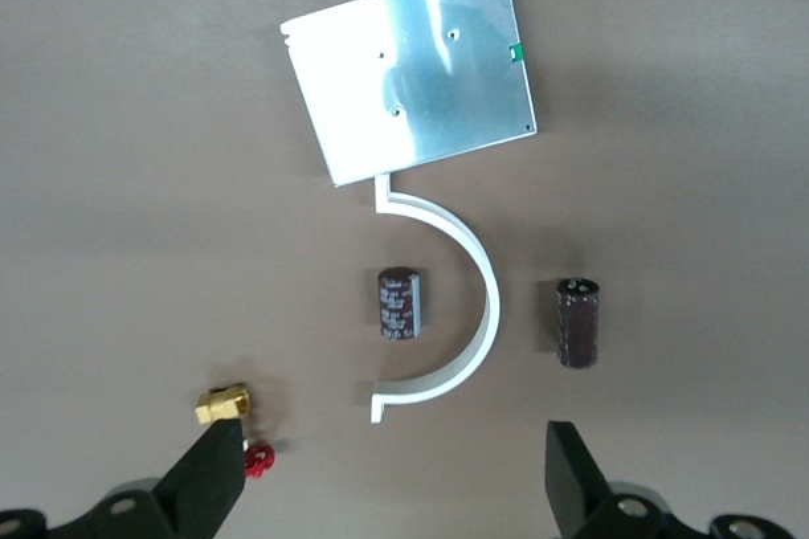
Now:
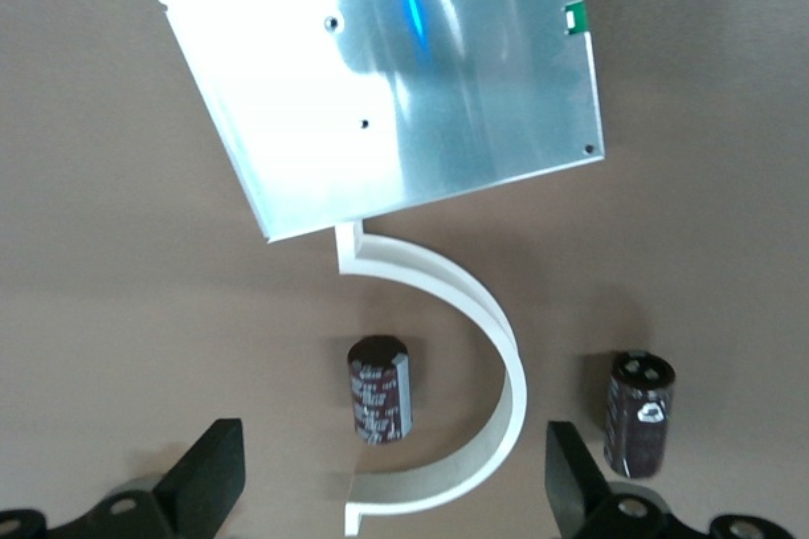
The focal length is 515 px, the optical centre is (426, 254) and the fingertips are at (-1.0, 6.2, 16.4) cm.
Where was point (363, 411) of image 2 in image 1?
[388, 314]
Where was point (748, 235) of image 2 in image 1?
[643, 193]
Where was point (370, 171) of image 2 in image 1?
[396, 141]
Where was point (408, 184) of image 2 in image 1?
[421, 149]
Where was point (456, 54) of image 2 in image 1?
[449, 73]
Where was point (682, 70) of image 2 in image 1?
[587, 85]
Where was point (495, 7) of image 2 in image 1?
[471, 46]
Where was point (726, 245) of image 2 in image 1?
[629, 200]
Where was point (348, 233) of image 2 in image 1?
[383, 184]
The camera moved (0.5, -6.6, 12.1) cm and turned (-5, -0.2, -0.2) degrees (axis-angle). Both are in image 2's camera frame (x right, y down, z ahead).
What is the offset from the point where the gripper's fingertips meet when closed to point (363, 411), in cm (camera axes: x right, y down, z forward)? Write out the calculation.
Match in image 1: (388, 314)
Lens distortion: small
Without the rotation = (388, 314) rotated by (5, 0.2, 0.2) degrees = (390, 269)
Parallax in y = 269 - 411 = -142 px
Pixels from centre = 269 - 254 = 15 px
Depth = (focal length · move down - pixels from centre · move ahead) / parallax = (515 · (-6.6) - 15 · 12.1) / (-142) = (-3399 - 181.5) / (-142) = -3580.5 / (-142) = 25.2 cm
Right of the camera = (x - centre x) · depth / focal length = (363 - 426) · 25.2 / 515 = -3.1 cm
Down from the camera = (y - centre y) · depth / focal length = (411 - 254) · 25.2 / 515 = 7.7 cm
Offset = (right, down, depth) - fingertips = (-3.1, 7.7, 25.2) - (-1.0, 6.2, 16.4) = (-2.1, 1.5, 8.8) cm
Between the fingers? no
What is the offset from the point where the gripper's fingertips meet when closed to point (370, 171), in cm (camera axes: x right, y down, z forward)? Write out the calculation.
Match in image 1: (396, 141)
Lens distortion: small
Without the rotation = (396, 141) rotated by (5, 0.2, 0.2) degrees = (398, 93)
Parallax in y = 93 - 171 = -78 px
Pixels from centre = 93 - 254 = -161 px
Depth = (focal length · move down - pixels from centre · move ahead) / parallax = (515 · (-6.6) - (-161) · 12.1) / (-78) = (-3399 - (-1948.1)) / (-78) = -1450.9 / (-78) = 18.6 cm
Right of the camera = (x - centre x) · depth / focal length = (370 - 426) · 18.6 / 515 = -2.0 cm
Down from the camera = (y - centre y) · depth / focal length = (171 - 254) · 18.6 / 515 = -3.0 cm
Offset = (right, down, depth) - fingertips = (-2.0, -3.0, 18.6) - (-1.0, 6.2, 16.4) = (-1.0, -9.2, 2.2) cm
Between the fingers? no
